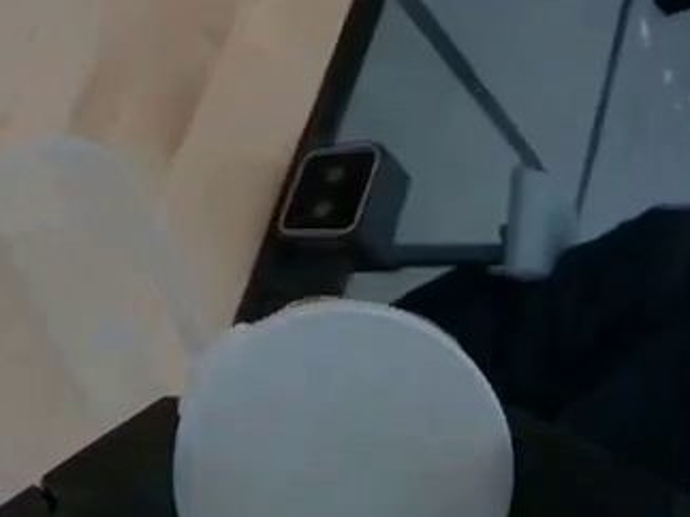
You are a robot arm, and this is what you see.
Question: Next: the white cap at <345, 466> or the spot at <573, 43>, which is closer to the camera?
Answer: the white cap at <345, 466>

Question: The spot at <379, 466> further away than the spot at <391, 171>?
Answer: no

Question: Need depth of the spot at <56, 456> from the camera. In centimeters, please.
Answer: ~25.0 cm

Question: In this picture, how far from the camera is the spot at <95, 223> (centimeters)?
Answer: ~26.7 cm

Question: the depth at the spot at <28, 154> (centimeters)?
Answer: ~24.7 cm

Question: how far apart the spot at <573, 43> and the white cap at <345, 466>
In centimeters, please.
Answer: ~209.7 cm

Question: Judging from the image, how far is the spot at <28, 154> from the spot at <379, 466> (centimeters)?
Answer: ~20.8 cm

